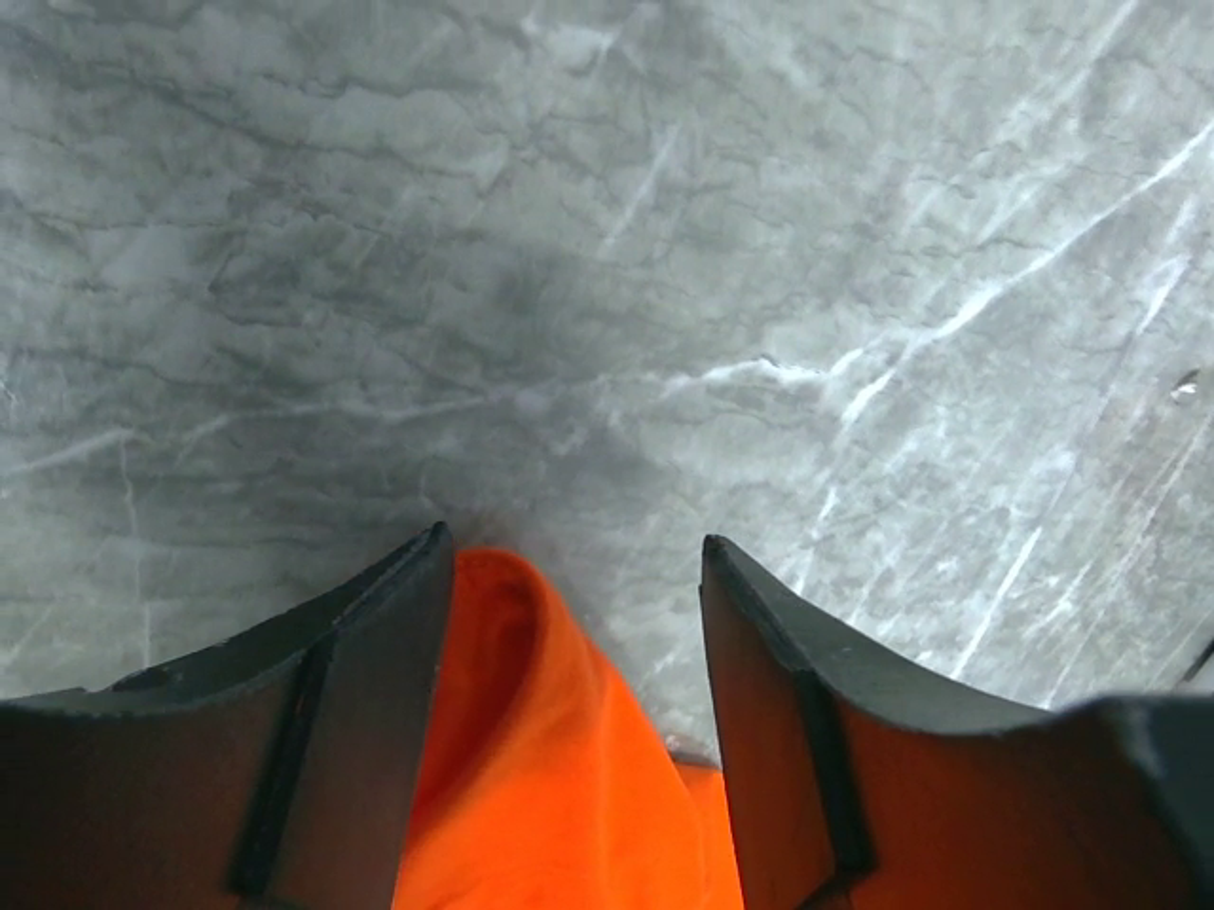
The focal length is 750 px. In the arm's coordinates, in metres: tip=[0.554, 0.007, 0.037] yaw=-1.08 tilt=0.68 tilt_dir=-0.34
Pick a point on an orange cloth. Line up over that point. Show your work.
Orange cloth: at (554, 800)
Spot straight below the gripper: (531, 505)
Offset right in the image ≈ -0.009 m, after correcting for the viewing angle (in raw pixels, the point is right of the landing spot)
Offset up in the image ≈ -0.060 m
Image right, in the arm's axes = (cos(yaw), sin(yaw)) = (cos(-1.08), sin(-1.08)) = (0.471, -0.882)
Image up, in the arm's axes = (-sin(yaw), cos(yaw)) = (0.882, 0.471)
Move = offset right * image right + offset up * image up = -0.009 * (0.471, -0.882) + (-0.060) * (0.882, 0.471) = (-0.057, -0.020) m
Goal = tip + move = (0.554, 0.007) + (-0.057, -0.020) = (0.497, -0.013) m
Distance to move = sqrt((-0.057)^2 + (-0.020)^2) = 0.060 m
Lined up to begin with (within 0.02 m)? 0.060 >= 0.02, so no
